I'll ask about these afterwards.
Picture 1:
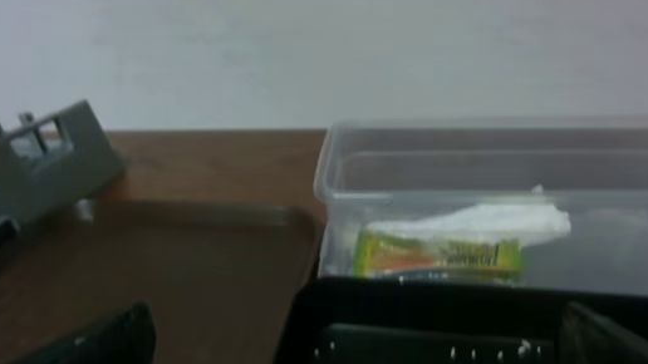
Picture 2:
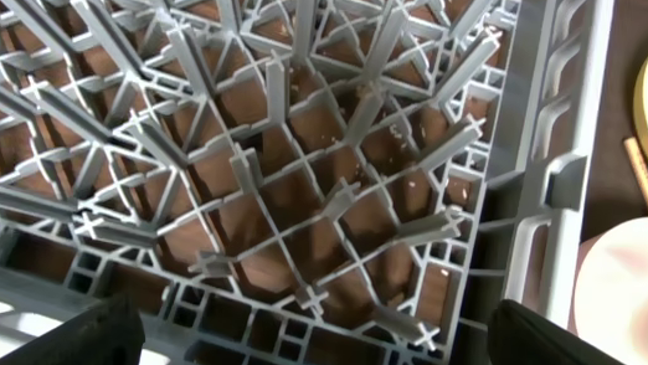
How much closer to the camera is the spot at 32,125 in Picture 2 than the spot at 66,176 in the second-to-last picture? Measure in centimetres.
20.4 cm
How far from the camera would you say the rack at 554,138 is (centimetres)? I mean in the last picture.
approx. 22.8 cm
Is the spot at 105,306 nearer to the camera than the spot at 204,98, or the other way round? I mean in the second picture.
the spot at 105,306
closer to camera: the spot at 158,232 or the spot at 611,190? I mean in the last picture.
the spot at 158,232
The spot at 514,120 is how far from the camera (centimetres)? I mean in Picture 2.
approx. 27.4 cm
